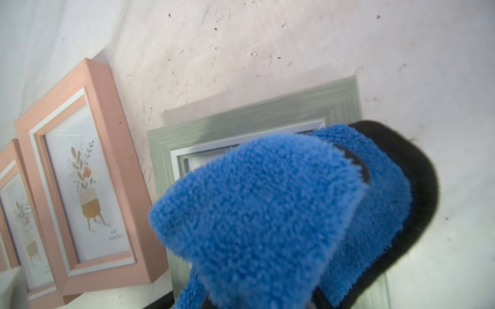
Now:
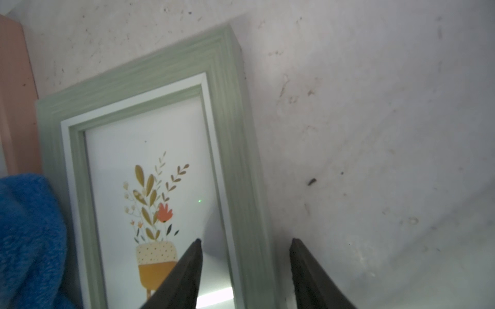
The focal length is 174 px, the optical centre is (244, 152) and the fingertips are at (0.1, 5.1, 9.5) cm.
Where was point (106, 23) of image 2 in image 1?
[192, 65]
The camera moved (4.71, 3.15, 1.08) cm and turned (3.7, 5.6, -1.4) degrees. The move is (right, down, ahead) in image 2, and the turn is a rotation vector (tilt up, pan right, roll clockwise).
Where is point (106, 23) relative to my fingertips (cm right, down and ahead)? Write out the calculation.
Match in image 1: (192, 65)
Lens distortion: small
Corrected for the turn = (192, 65) rotated by (-3.7, -5.6, 1.4) degrees = (177, 75)
Disparity in x = 177 - 106 = 71 px
Pixels from centre = 177 - 244 = -67 px
Depth = (focal length * move right - pixels from centre * move ahead) / disparity = (174 * 4.71 - (-67) * 1.08) / 71 = (819.54 - (-72.36)) / 71 = 891.9 / 71 = 12.6 cm
Right of the camera ~ -10.1 cm
Down from the camera ~ -8.8 cm
From the fingertips = (right, down, depth) - fingertips = (-10.1, -8.8, 12.6) - (0.1, 5.1, 9.5) = (-10.2, -13.9, 3.1) cm
Is that point where the fingertips would close? no
